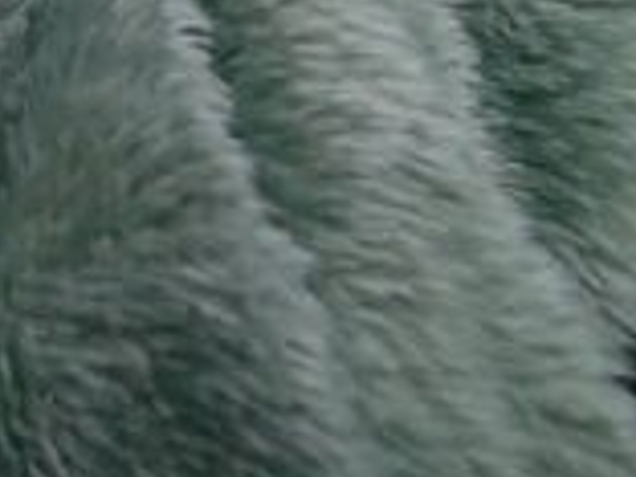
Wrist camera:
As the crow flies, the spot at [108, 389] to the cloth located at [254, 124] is 2.2 centimetres.
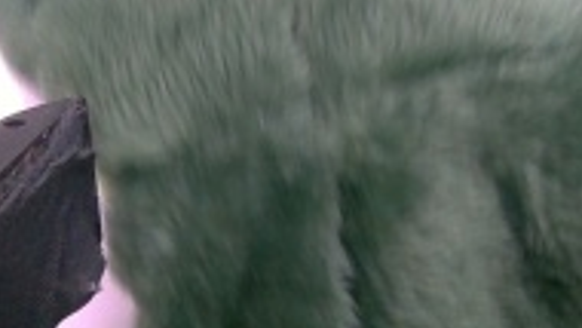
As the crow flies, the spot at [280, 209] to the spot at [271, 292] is 1.0 centimetres.
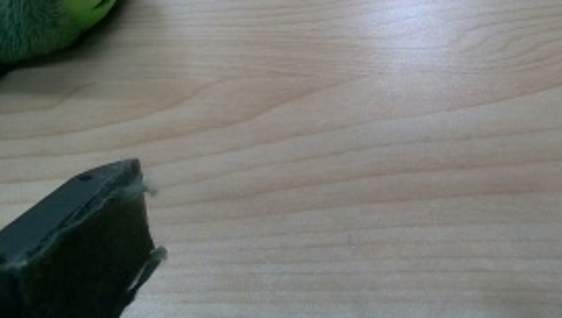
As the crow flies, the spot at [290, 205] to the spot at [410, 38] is 8.8 centimetres.
